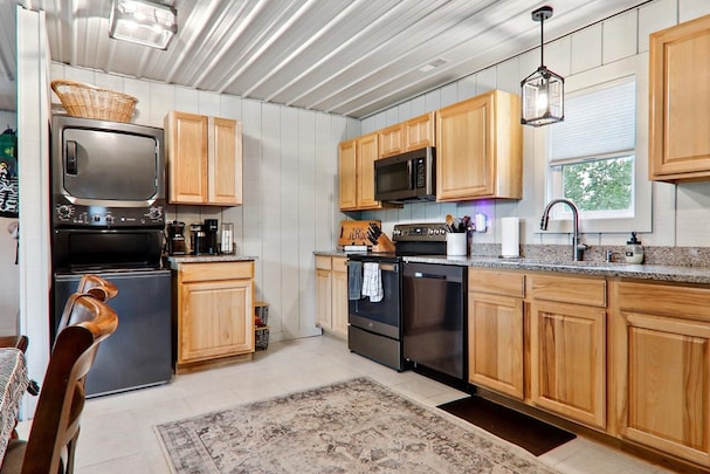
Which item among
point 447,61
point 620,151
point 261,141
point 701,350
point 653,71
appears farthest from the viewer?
point 261,141

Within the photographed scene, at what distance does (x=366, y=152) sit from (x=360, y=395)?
8.37ft

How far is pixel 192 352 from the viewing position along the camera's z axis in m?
3.47

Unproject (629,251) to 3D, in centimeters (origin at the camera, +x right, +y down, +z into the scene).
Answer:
(168, 9, 257)

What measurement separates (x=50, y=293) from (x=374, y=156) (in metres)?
2.98

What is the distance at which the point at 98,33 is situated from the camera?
9.94ft

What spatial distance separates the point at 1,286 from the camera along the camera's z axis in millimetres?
4659

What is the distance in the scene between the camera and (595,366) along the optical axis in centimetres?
219

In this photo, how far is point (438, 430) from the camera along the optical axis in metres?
2.43

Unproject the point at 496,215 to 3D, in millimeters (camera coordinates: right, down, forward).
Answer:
(1176, -175, 3522)

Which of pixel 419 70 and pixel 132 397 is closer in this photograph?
pixel 132 397

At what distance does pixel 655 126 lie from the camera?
224 cm

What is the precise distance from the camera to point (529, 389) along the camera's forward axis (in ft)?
8.34

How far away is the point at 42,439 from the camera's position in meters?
0.68

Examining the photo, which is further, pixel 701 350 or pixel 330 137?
pixel 330 137

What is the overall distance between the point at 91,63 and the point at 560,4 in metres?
3.56

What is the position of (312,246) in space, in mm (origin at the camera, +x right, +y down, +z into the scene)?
(-478, 107, 4859)

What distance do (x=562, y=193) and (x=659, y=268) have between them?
104cm

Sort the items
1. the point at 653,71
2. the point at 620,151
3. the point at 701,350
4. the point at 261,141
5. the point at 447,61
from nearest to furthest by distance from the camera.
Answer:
the point at 701,350, the point at 653,71, the point at 620,151, the point at 447,61, the point at 261,141

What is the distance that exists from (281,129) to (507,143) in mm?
2464

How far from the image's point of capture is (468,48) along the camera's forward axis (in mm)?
3198

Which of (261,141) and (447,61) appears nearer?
(447,61)

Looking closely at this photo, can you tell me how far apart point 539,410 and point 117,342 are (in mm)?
2864
